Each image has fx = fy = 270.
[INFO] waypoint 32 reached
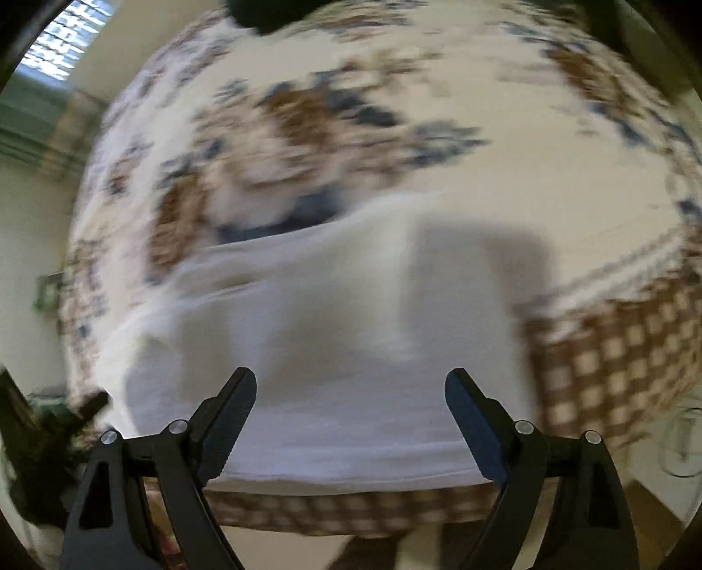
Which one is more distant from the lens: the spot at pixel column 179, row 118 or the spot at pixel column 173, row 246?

the spot at pixel column 179, row 118

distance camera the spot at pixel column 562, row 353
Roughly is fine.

18 centimetres

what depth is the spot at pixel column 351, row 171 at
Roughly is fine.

26 centimetres

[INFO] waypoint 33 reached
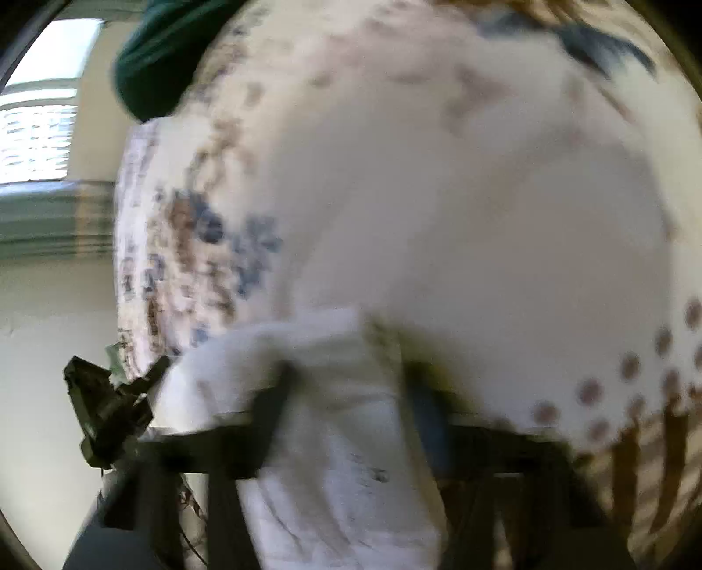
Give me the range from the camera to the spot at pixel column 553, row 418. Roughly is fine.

9 centimetres

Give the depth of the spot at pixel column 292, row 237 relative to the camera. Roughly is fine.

17 centimetres

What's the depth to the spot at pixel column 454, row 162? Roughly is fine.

11 centimetres

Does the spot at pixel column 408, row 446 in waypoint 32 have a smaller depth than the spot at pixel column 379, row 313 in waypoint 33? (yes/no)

no

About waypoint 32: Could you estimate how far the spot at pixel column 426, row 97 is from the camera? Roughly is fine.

24 centimetres

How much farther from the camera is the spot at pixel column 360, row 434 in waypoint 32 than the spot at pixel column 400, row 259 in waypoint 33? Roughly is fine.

9 centimetres

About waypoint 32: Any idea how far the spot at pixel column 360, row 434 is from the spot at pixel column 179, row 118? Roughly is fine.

70 centimetres

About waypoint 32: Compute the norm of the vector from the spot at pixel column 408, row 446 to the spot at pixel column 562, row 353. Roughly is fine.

16 centimetres

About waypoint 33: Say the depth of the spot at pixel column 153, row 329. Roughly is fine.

44 centimetres

